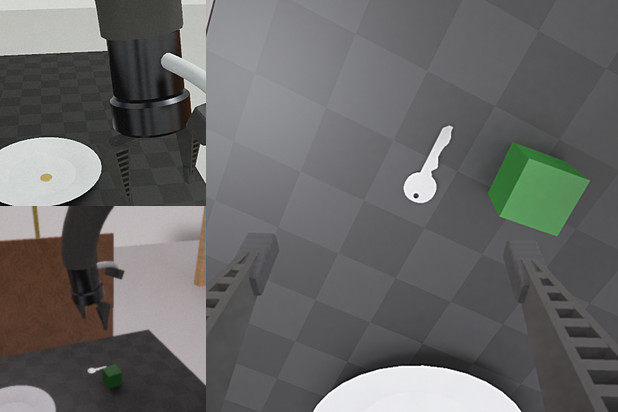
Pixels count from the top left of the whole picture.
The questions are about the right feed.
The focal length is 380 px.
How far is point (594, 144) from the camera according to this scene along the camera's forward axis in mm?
240

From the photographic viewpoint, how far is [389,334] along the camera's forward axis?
299 mm

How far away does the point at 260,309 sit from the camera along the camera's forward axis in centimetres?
29.0

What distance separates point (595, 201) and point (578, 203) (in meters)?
0.011

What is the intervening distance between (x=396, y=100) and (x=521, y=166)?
0.083 metres

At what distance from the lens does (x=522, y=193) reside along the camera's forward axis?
0.701 feet

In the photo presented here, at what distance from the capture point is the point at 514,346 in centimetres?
30.3

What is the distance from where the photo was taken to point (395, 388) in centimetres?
30.8

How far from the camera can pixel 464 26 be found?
213 millimetres

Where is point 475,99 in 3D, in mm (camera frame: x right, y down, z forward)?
(38, -63, 229)

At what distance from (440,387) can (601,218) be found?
177mm

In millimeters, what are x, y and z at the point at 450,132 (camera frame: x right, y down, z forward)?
(23, -45, 234)

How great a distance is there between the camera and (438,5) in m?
0.209

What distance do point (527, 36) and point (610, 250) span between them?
0.505ft

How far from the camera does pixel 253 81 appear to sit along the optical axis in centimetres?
22.4

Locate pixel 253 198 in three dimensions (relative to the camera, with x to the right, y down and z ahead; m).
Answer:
(-0.107, -0.005, 0.253)

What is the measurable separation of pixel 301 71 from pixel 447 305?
0.624ft
